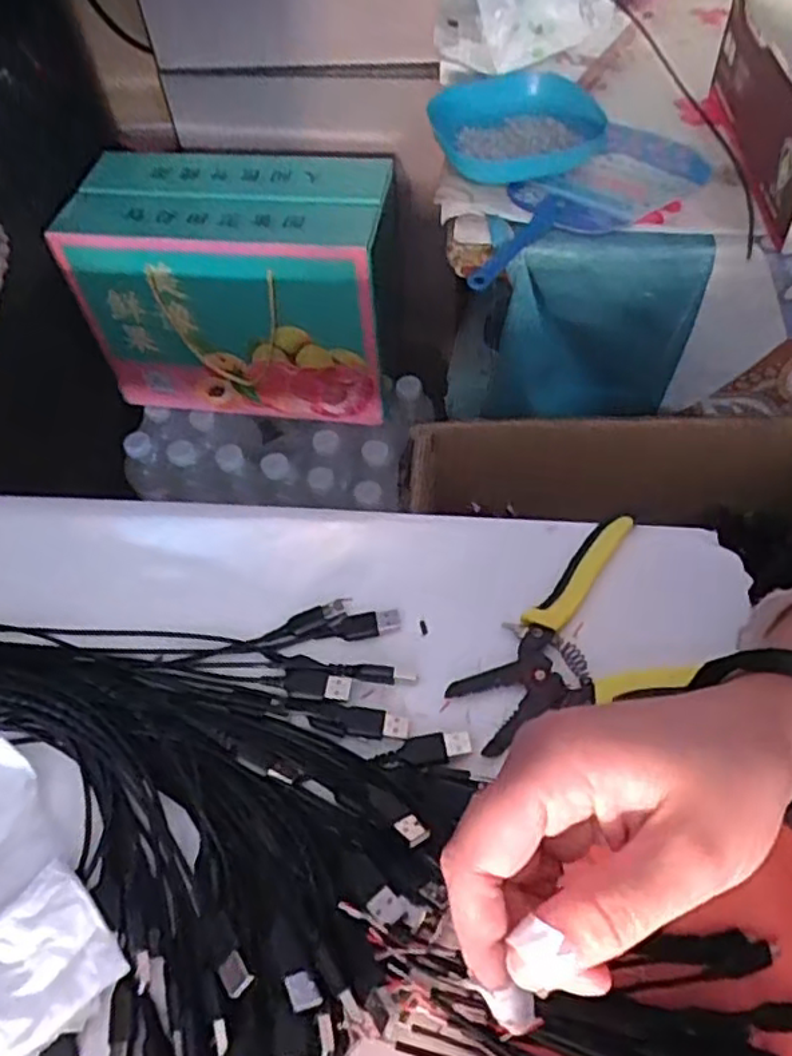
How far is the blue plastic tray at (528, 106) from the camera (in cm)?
64.4
